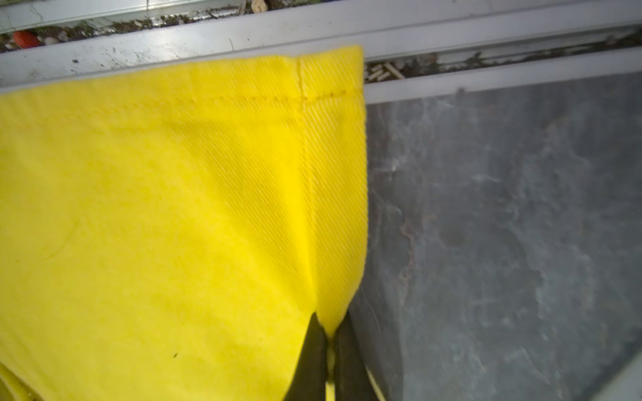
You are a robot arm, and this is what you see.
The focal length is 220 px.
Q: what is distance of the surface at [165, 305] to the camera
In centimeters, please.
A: 10.8
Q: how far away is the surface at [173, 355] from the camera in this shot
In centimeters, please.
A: 11.6
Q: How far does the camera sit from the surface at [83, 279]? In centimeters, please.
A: 10.7
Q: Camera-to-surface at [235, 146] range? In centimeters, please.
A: 8.4
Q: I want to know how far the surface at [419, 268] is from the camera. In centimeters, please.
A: 11.0
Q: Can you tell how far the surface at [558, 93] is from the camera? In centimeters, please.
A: 8.6
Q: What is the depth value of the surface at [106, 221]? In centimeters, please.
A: 9.9
